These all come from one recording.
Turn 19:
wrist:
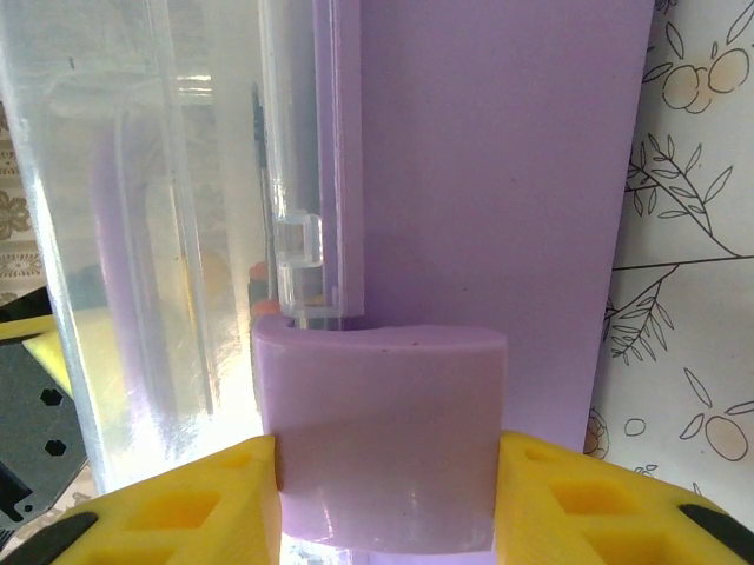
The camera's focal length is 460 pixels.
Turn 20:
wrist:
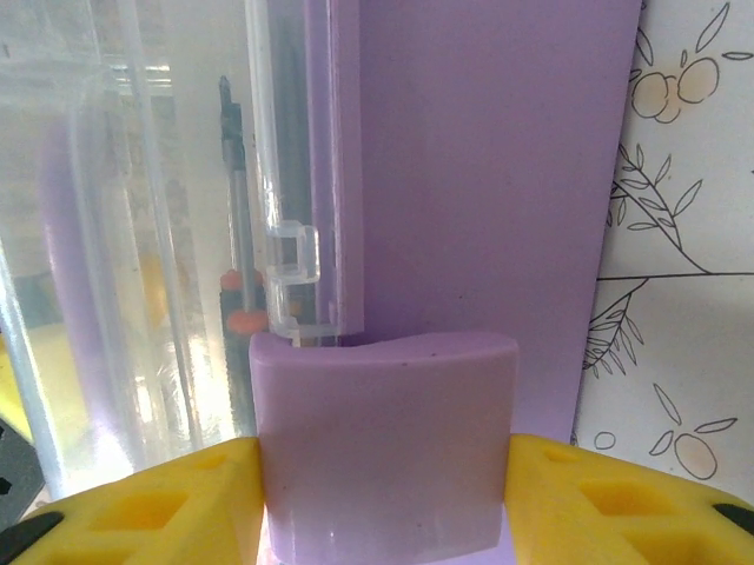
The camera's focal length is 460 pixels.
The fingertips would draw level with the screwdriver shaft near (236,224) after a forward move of 2 cm.
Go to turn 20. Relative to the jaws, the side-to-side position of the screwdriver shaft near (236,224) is 3 cm left.
